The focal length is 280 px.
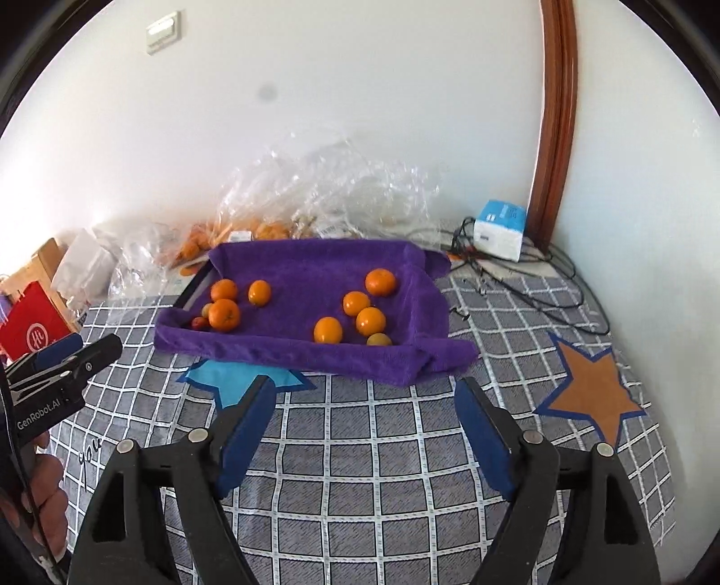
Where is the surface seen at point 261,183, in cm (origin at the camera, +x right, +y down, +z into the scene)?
(-19.5, -23.3, 45.9)

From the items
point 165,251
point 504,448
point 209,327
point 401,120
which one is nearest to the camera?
point 504,448

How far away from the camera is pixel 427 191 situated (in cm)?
45.5

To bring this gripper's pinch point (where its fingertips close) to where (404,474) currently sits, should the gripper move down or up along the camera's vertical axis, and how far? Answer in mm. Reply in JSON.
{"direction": "down", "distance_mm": 108}

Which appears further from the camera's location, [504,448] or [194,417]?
[194,417]

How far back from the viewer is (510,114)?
0.411 meters

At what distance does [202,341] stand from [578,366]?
45.8 centimetres

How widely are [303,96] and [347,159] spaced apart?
159mm

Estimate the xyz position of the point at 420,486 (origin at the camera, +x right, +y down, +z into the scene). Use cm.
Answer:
(4.7, 15.1, 19.6)

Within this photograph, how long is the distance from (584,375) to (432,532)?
25.2 centimetres

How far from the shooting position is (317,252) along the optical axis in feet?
1.398

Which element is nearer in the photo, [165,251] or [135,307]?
[135,307]

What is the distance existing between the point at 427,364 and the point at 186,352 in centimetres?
29.5

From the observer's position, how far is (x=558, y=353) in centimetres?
28.3

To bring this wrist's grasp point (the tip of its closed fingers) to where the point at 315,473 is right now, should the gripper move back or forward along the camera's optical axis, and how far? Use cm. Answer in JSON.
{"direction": "forward", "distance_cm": 7.8}

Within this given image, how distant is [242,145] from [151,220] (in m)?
0.318

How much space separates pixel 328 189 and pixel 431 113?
25.1 cm

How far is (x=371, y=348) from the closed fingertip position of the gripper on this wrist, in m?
0.138

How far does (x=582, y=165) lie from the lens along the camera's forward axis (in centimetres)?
37.2

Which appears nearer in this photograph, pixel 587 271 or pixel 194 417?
pixel 194 417

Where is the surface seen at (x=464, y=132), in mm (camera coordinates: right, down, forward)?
(196, -346, 447)

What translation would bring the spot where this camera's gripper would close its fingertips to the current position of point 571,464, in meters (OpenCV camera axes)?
(0.056, 0.007, -0.078)

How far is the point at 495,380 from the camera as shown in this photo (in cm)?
25.6

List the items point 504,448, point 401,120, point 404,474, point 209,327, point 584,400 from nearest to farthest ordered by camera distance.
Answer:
point 504,448 → point 404,474 → point 584,400 → point 209,327 → point 401,120

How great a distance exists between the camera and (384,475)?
20.6 cm

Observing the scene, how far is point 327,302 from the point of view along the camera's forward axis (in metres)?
0.361

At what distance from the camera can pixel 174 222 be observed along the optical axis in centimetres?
52.6
